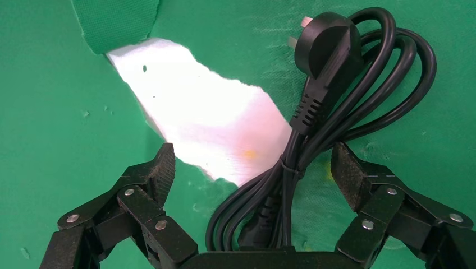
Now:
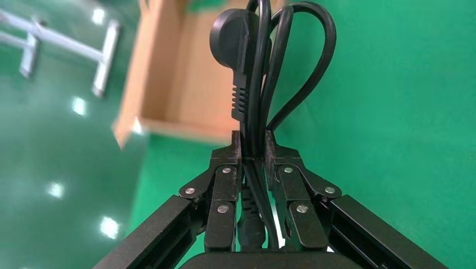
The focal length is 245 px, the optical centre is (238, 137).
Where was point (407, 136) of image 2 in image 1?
out of view
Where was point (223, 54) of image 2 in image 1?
moved
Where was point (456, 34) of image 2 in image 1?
out of view
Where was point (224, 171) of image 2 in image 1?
on the gripper
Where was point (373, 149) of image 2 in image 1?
out of view
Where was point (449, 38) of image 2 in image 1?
out of view
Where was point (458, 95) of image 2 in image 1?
out of view
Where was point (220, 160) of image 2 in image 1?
on the gripper
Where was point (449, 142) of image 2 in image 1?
out of view
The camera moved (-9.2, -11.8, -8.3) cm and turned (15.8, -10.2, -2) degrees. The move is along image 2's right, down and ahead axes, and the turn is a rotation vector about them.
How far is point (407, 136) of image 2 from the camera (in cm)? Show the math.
Match in image 1: out of view, so can't triangulate
Estimated depth ≈ 25.3 cm
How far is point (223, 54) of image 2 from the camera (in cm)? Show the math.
Match in image 1: it moved, so can't triangulate
Estimated depth ≈ 15.1 cm
